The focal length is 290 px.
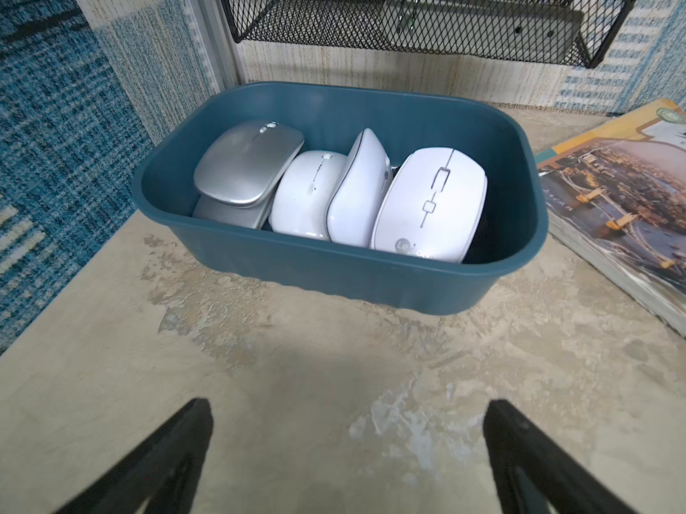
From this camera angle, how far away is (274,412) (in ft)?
0.519

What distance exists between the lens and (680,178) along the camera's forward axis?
0.752 ft

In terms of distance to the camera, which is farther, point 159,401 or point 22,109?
point 22,109

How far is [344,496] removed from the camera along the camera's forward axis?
5.36 inches

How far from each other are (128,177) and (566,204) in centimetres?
41.6

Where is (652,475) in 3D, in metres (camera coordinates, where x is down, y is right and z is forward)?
(0.096, 0.146, 0.134)

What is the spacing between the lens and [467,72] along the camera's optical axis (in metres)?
0.353

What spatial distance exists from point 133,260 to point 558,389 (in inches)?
11.57

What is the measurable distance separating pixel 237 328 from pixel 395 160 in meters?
0.188

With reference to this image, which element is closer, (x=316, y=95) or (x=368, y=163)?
(x=368, y=163)

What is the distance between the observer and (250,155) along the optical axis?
0.716 feet

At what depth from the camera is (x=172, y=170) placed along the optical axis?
0.200 m

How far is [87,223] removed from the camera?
28.1cm

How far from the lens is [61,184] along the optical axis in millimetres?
255

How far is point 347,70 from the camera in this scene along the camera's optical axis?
382mm

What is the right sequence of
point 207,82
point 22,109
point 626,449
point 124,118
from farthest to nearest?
point 207,82 → point 124,118 → point 22,109 → point 626,449

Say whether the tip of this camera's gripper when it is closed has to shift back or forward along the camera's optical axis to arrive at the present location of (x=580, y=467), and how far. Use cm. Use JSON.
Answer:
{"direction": "back", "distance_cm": 3.2}

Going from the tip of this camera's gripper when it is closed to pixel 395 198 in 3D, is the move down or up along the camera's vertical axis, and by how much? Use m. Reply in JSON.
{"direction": "up", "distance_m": 0.083}

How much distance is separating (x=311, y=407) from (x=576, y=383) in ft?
0.485

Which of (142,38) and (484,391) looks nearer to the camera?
(484,391)

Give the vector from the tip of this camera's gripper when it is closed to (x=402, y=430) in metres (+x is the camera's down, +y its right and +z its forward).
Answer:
(0.036, 0.028, 0.054)

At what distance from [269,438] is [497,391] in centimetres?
12.5

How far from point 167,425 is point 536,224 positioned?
6.62 inches

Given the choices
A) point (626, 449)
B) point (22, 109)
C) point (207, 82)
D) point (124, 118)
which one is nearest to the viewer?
point (626, 449)

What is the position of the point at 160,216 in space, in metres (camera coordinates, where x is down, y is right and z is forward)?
(-0.021, -0.099, 0.160)

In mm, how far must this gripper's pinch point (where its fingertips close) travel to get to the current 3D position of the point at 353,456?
66

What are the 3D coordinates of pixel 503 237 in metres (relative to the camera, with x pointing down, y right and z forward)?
(-0.012, 0.099, 0.173)
